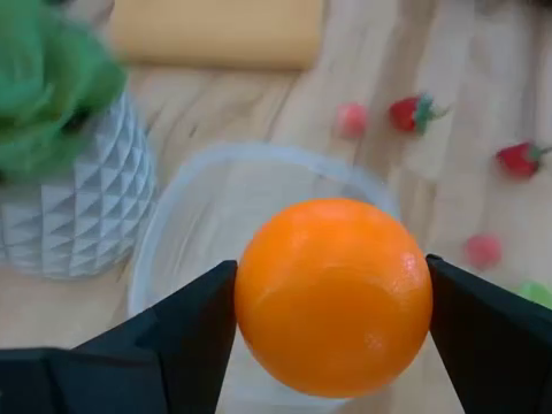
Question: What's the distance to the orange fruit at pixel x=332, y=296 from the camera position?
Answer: The camera sees the orange fruit at pixel x=332, y=296 at a depth of 3.1 in.

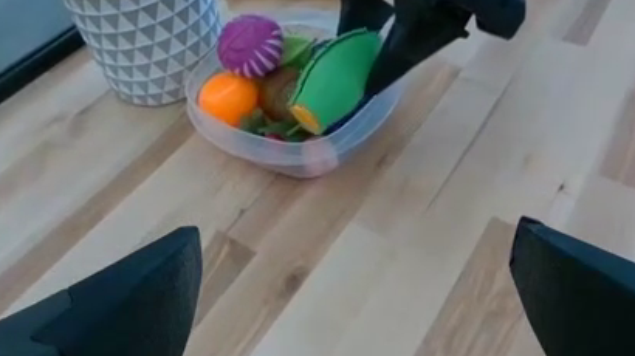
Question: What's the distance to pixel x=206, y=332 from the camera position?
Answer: The camera sees pixel x=206, y=332 at a depth of 13.4 in.

